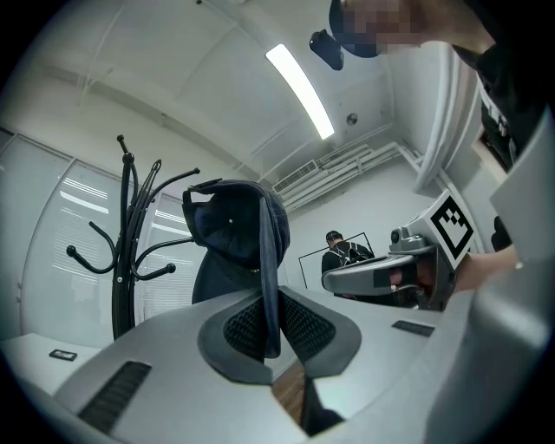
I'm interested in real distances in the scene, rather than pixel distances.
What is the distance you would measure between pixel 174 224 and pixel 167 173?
2.193 feet

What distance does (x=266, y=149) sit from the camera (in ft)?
6.902

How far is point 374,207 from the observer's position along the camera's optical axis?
2.144 meters

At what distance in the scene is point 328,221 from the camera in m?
2.569

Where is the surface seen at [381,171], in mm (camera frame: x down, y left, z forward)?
(-1046, -2172, 2201)

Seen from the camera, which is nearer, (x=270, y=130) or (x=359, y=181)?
(x=270, y=130)

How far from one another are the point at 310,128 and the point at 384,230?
216.4 centimetres

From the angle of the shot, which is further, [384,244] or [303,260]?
[303,260]

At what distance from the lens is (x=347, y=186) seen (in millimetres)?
2536

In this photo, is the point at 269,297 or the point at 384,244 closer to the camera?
the point at 269,297

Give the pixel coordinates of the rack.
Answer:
[128,243]

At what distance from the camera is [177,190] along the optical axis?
4.270 ft

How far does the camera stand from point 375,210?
211.8cm

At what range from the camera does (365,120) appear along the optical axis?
169.2cm

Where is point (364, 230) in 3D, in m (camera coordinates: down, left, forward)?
(0.163, -1.599, 2.144)

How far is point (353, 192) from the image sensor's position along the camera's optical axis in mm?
2434

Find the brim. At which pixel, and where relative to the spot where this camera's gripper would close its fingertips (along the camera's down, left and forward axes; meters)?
(270, 303), offset (0.008, 0.013, -0.022)

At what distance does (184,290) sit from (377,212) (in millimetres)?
3061

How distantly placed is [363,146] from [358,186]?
790mm
